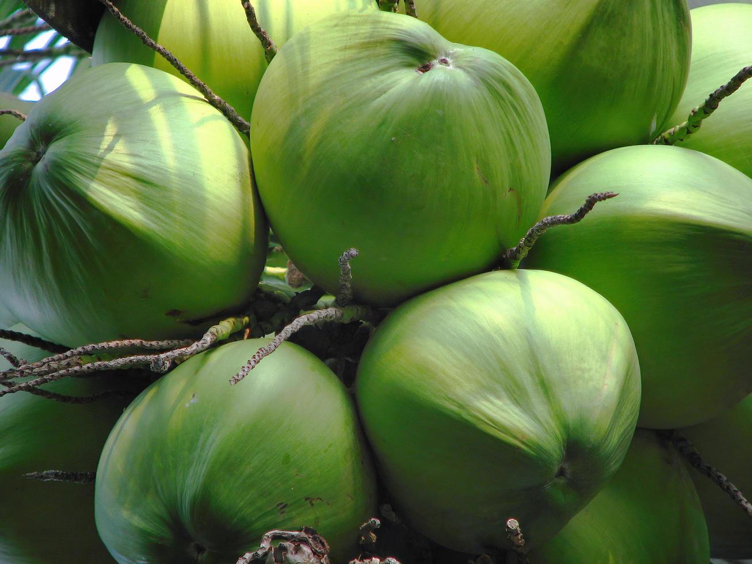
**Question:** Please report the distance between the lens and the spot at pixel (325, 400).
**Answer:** 64.2 cm

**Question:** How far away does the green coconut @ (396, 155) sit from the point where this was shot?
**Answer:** 63.1 cm

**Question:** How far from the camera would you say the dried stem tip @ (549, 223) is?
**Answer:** 62.4 cm

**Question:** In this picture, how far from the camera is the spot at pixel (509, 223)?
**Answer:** 66.9 cm

